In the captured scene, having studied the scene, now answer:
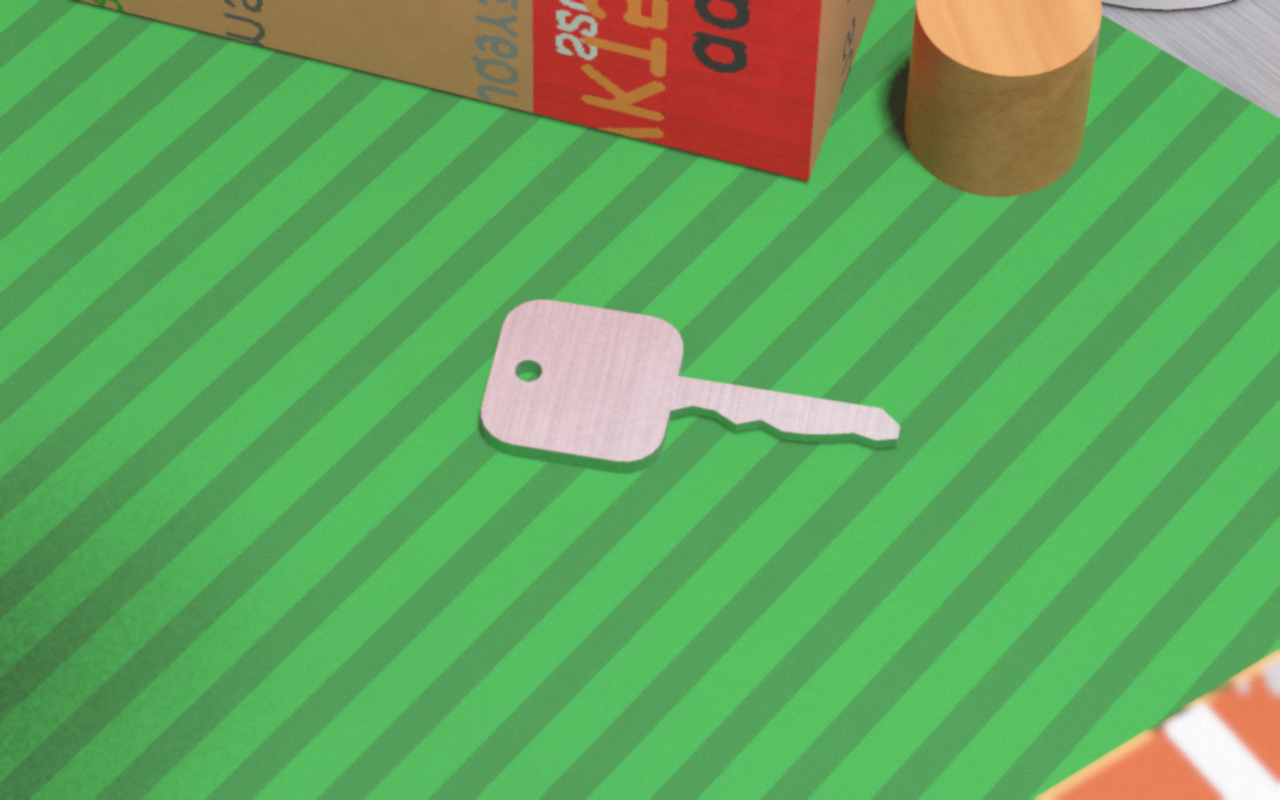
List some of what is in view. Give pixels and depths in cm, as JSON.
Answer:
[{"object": "key", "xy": [631, 393], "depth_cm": 65.6}]

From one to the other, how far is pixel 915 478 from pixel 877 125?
0.066m

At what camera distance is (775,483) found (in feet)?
2.136

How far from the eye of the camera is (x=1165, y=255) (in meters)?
0.677

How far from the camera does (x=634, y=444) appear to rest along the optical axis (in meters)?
0.651

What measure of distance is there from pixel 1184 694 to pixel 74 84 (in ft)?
0.639

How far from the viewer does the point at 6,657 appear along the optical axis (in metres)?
0.631

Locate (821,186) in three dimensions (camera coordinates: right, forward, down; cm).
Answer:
(2.7, 68.4, -3.2)

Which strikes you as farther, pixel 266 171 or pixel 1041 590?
pixel 266 171

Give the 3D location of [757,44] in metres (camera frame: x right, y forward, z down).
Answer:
(0.017, 0.663, -0.052)

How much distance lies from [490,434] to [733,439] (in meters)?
0.035

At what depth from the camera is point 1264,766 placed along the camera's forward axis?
0.874 ft

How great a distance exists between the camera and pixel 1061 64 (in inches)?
26.09

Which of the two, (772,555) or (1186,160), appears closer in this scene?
(772,555)

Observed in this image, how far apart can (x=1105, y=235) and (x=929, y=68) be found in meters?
0.037

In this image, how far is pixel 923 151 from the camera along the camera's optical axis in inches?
26.93

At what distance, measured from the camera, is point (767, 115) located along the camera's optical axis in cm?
67.5
